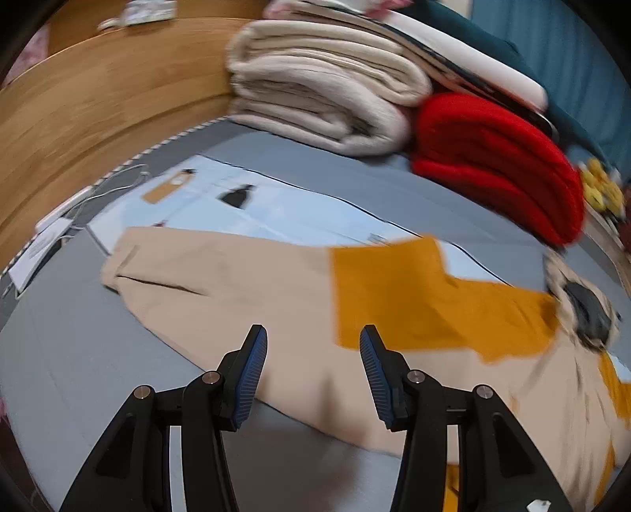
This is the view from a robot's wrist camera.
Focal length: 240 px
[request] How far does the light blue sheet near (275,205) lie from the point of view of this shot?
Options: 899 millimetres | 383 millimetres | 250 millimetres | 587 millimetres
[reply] 383 millimetres
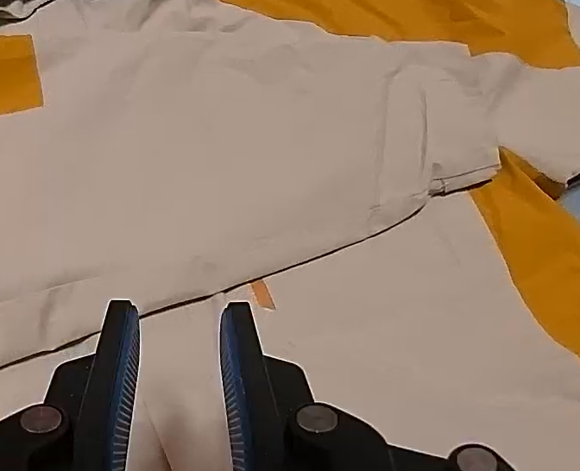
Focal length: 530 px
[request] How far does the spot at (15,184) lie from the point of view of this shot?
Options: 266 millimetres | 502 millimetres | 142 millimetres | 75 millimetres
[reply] 266 millimetres
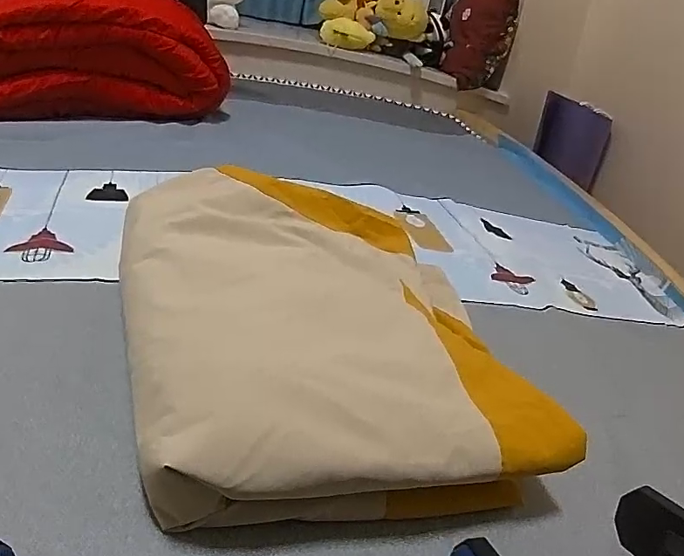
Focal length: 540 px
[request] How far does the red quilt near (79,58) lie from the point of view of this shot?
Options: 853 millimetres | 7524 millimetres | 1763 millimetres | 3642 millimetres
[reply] 853 millimetres
